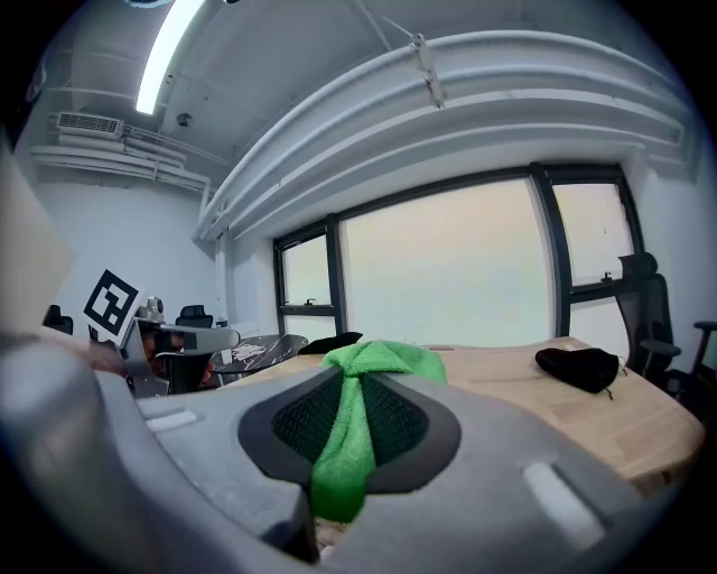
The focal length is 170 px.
Operator: Need depth of the cloth seen at x=387, y=360 from the camera. Measure in meters. Roughly is fine. Digits only.
Robot: 0.1
Operator: how far is the cloth seen at x=387, y=360 from pixel x=348, y=296 in real life
Measure in meters. Roughly is fine. Digits only.
Robot: 1.4
Operator: Who is nearer to the camera, pixel x=297, y=210 or pixel x=298, y=234?
Robot: pixel x=297, y=210
Operator: Taking pixel x=398, y=303 as the reference, how far behind it is pixel x=205, y=281 in depth, in meters? Roughly is fine. Digits only.
Robot: 0.6
Operator: Quick one: depth of pixel x=203, y=241, in meters? Roughly is fine. Digits only.
Robot: 1.8
Operator: how far apart pixel x=298, y=234 and pixel x=203, y=241
Measure in meters. Roughly is fine. Digits only.
Robot: 1.5
Operator: Give me the depth of pixel x=348, y=296. Measure in meters. Roughly is fine. Digits only.
Robot: 1.5
Operator: please estimate depth for pixel x=289, y=265
Measure in meters. Roughly is fine. Digits only.
Robot: 1.9
